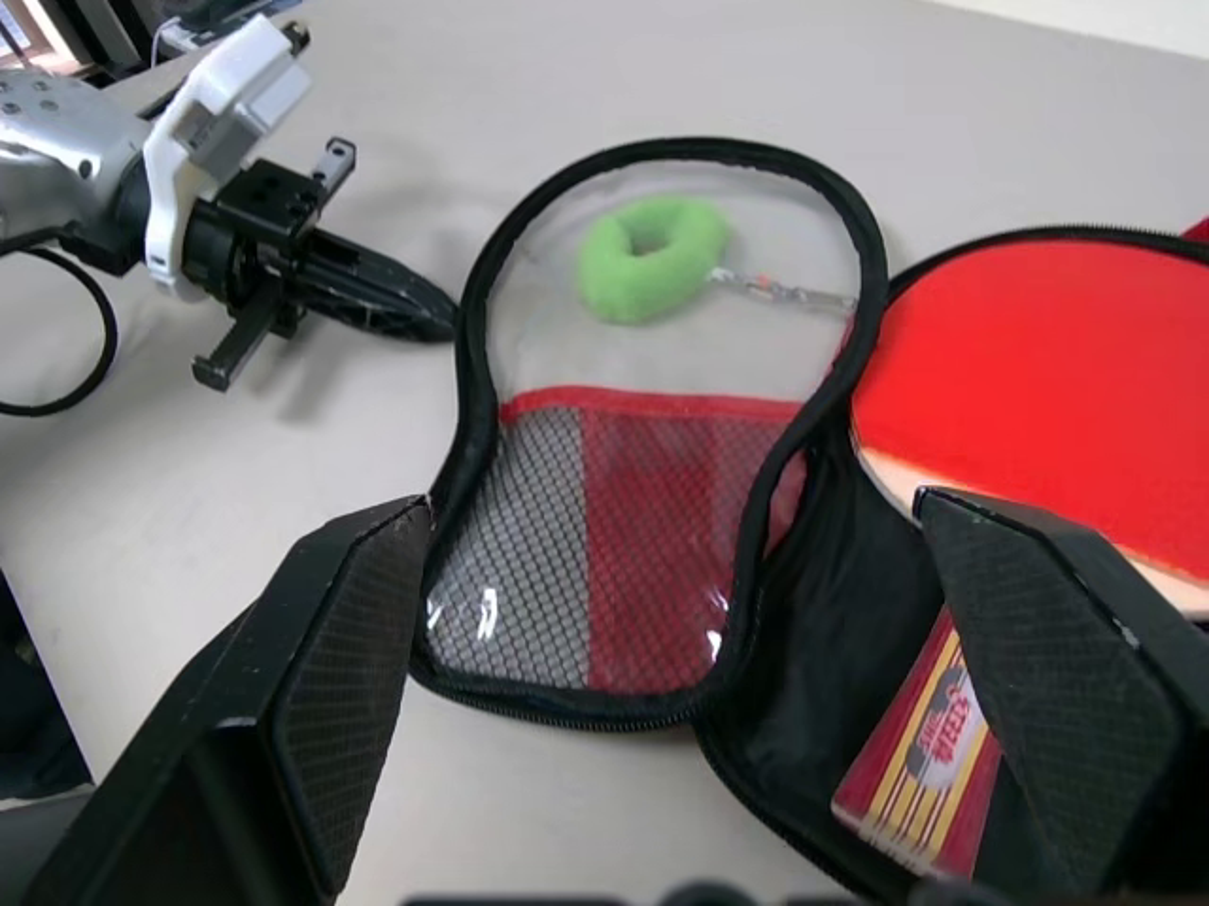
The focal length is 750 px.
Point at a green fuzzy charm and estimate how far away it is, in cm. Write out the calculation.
Location: (648, 255)
Edge pixels: (581, 289), (726, 221)
Span in the image = √((726 - 581)² + (289 - 221)²) = 160 px
Real span ≈ 7.6 cm
Depth = focal length × real span / span in the image = 750 × 7.6 / 160 = 35.6 cm
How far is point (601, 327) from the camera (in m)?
0.323
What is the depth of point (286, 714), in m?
0.061
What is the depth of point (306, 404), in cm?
32.3
